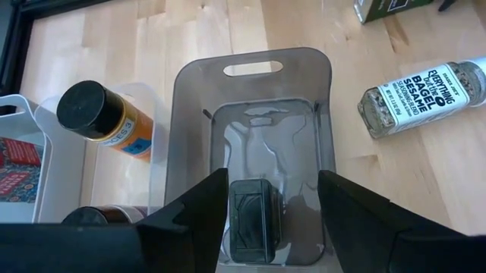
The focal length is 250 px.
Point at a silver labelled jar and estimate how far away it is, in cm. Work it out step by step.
Pixel: (424, 97)
Edge pixels: (418, 73), (434, 120)
Span in pixels = sqrt((434 - 418)^2 + (120 - 73)^2) = 50 px
Physical span ≈ 4.5 cm
Depth = focal length * physical span / span in pixels = 250 * 4.5 / 50 = 22.5 cm
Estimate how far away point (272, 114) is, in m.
0.285
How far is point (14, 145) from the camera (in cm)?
26.5
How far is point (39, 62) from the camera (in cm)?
38.3
